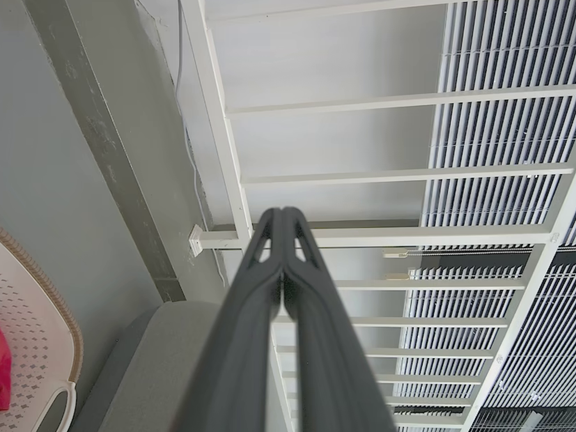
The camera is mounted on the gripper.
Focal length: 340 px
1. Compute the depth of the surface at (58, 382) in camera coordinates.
0.418 m
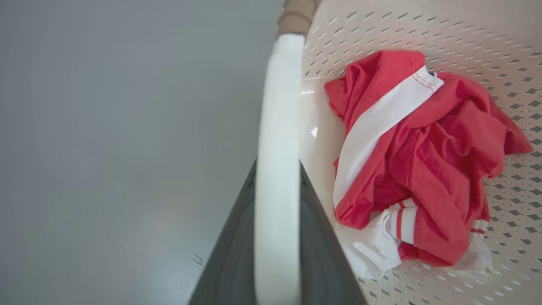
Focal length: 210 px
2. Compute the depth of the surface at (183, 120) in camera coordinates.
0.223 m
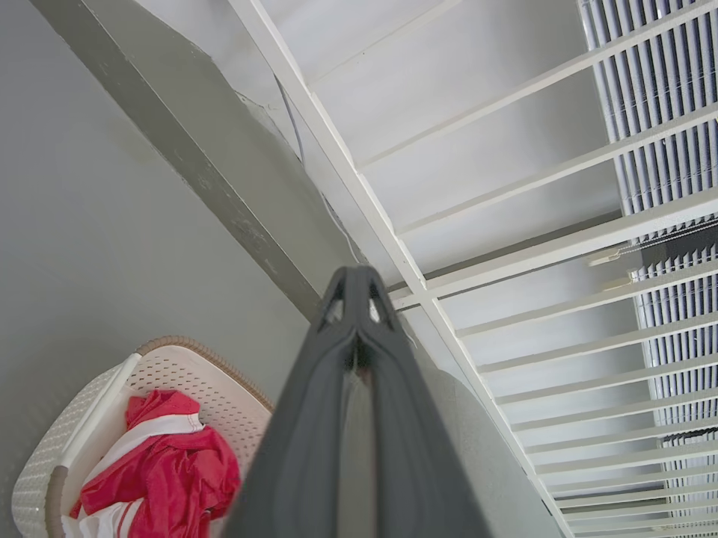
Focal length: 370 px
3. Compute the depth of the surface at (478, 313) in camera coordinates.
1.228 m
